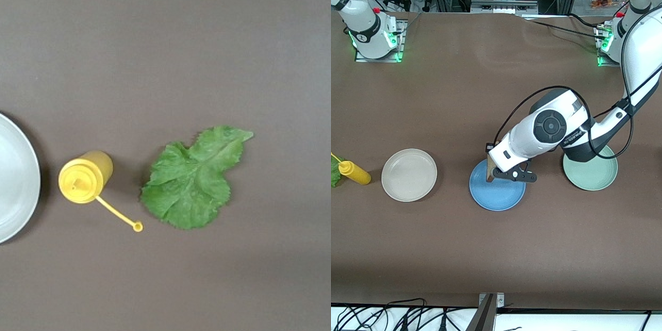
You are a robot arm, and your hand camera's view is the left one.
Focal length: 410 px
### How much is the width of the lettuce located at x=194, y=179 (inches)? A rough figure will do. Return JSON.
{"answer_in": 4}

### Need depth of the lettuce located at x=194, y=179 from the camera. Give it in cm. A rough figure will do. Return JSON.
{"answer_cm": 57}

